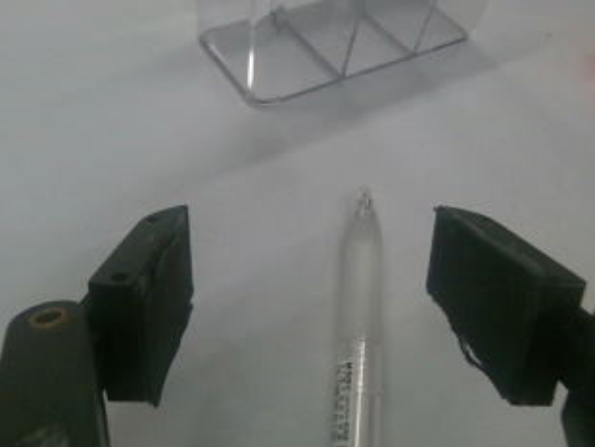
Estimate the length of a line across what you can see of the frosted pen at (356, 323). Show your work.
Real span ≈ 1.2 cm
Endpoints: (339, 323), (380, 325)
Span in pixels = √((380 - 339)² + (325 - 323)²) = 41 px
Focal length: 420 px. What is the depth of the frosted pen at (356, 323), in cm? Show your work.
Distance = focal length · real span / span in pixels = 420 · 1.2 / 41 = 12.3 cm
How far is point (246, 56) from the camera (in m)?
0.17
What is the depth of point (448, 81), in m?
0.19
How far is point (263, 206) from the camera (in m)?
0.14
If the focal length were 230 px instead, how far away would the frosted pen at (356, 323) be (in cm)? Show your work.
Distance = focal length · real span / span in pixels = 230 · 1.2 / 41 = 6.7 cm
